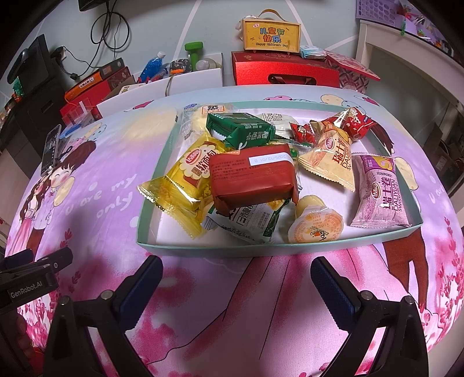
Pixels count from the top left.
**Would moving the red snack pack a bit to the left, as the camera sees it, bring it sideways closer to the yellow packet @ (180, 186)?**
Yes.

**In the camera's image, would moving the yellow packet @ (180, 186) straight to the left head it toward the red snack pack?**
No.

